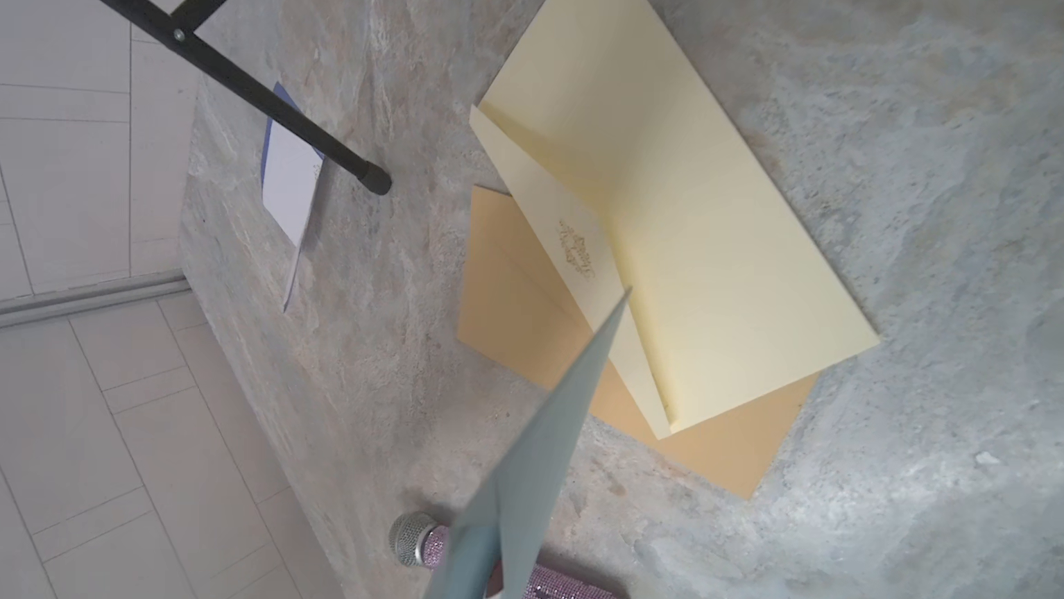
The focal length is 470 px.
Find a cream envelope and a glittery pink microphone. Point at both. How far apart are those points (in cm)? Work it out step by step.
Cream envelope: at (651, 203), depth ≈ 24.4 cm
Glittery pink microphone: at (554, 593), depth ≈ 34.6 cm
Gap across the image ≈ 23.8 cm
Depth gap = 34.6 − 24.4 = 10.2 cm
Distance = √(gap across the image² + depth gap²) = √(23.8² + 10.2²) = 25.9 cm
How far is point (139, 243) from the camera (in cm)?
71.4
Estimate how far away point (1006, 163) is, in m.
0.162
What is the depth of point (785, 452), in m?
0.238
